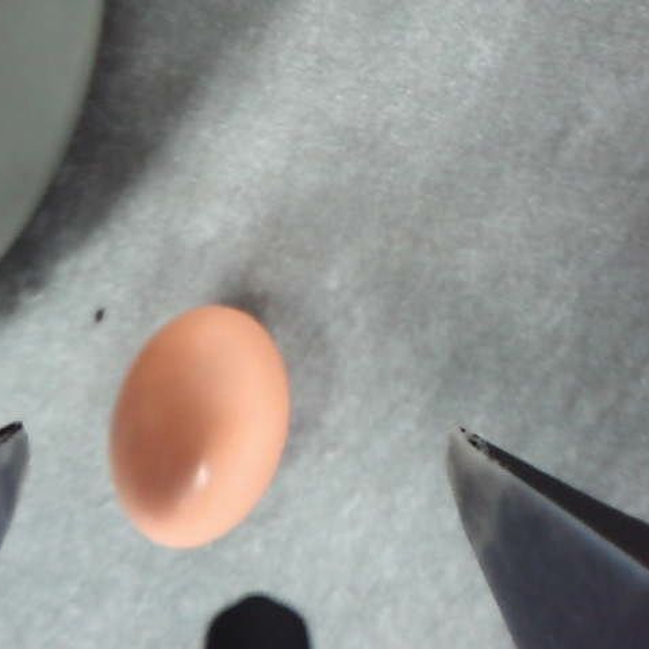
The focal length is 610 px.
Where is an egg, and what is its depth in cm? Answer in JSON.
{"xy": [200, 426], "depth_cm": 13.8}
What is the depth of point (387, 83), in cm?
17.1
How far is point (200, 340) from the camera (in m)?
0.142
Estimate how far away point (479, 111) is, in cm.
16.7
